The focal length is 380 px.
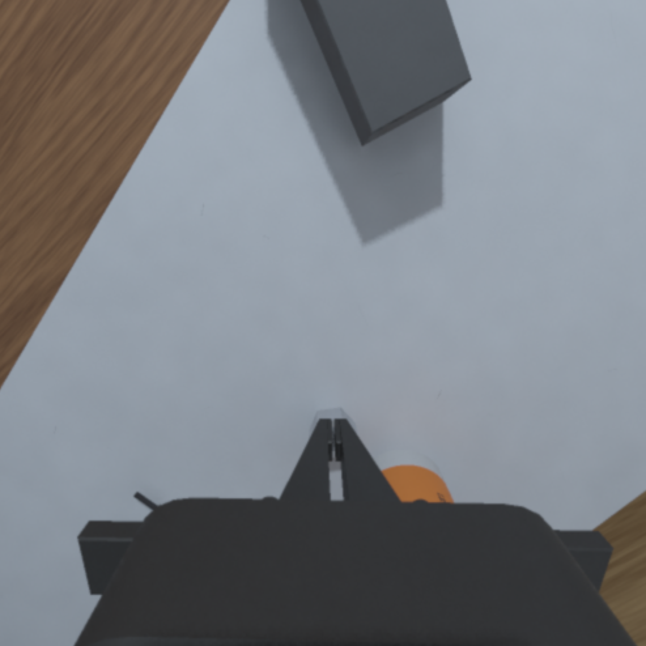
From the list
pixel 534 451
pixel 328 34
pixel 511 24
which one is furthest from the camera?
pixel 534 451

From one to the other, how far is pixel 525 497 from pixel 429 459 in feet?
0.24

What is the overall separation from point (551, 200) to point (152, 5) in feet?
0.69

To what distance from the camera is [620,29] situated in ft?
0.59

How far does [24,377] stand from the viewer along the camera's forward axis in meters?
0.23

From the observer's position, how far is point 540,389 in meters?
0.23

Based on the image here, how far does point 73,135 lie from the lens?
0.617ft

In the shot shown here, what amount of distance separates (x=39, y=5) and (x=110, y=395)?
7.79 inches

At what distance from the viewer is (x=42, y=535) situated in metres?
0.26

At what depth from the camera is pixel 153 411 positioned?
9.25 inches

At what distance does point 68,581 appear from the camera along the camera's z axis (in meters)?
0.28

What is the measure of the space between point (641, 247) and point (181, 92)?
24.8cm

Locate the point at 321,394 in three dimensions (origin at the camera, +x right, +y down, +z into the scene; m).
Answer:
(-0.002, 0.044, 0.233)

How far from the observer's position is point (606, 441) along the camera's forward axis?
0.24m

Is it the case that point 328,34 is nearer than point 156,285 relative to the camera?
Yes

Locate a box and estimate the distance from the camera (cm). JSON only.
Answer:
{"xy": [383, 39], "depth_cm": 14.7}

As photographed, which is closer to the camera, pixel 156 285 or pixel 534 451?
pixel 156 285

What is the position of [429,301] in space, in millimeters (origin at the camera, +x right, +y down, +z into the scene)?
(59, -12, 216)
